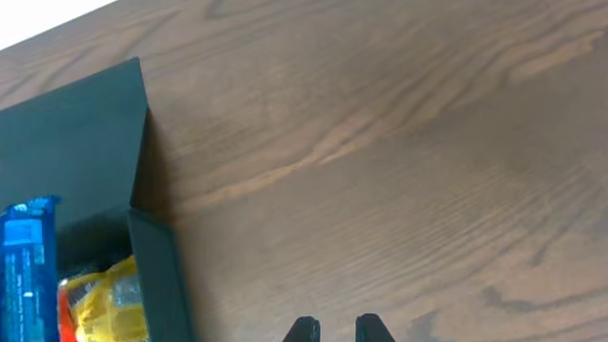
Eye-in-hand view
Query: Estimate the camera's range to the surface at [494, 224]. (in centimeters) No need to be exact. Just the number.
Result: 41
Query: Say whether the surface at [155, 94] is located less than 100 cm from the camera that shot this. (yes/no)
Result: Yes.
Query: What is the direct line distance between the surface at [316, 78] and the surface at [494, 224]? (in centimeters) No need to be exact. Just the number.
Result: 25
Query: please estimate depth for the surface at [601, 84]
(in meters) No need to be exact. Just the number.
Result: 0.44
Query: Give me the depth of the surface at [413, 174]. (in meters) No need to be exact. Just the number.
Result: 0.44
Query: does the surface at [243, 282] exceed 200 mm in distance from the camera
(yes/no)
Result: Yes.
